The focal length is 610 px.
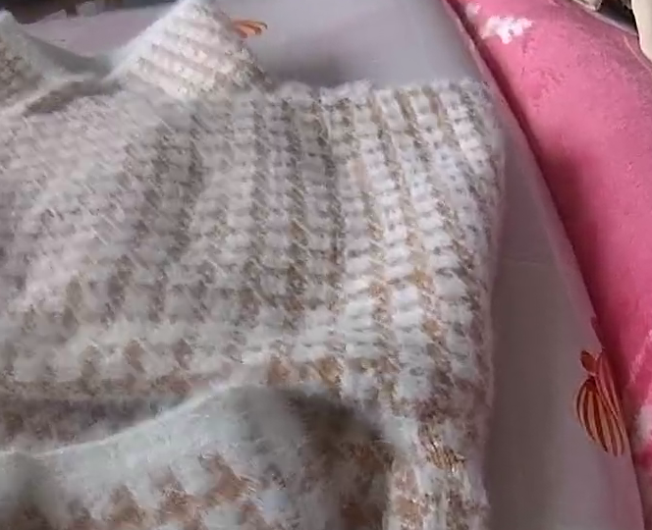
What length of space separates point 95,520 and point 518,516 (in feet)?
0.350

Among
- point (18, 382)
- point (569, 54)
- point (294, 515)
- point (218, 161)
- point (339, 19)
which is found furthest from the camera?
point (339, 19)

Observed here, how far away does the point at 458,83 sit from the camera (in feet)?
0.881

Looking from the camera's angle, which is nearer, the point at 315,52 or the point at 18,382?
the point at 18,382

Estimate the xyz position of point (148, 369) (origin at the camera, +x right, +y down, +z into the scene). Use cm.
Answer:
(-4.7, 2.7, 15.3)

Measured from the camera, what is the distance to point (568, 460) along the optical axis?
0.511 feet

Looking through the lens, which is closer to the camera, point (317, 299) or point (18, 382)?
point (18, 382)

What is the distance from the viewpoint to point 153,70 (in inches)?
13.60

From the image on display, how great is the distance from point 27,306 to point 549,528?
0.170 metres

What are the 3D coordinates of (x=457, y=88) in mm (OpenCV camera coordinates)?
(61, -82, 266)

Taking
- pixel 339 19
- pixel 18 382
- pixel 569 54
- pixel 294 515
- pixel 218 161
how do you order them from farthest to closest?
pixel 339 19, pixel 569 54, pixel 218 161, pixel 18 382, pixel 294 515

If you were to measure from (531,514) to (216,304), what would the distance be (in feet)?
0.358

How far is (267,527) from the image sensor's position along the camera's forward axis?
0.400 feet

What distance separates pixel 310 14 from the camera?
477 mm

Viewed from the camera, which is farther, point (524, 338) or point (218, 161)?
point (218, 161)

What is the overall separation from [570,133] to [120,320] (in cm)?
24.3

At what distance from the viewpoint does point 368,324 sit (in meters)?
0.170

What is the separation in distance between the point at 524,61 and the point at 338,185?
0.697 ft

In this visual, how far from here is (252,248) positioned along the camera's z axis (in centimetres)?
20.1

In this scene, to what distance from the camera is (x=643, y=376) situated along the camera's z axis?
192 millimetres

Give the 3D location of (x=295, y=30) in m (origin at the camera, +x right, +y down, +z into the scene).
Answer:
(-0.016, -0.185, 0.451)

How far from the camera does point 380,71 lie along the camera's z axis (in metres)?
0.353

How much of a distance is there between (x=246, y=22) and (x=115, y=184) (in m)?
0.321
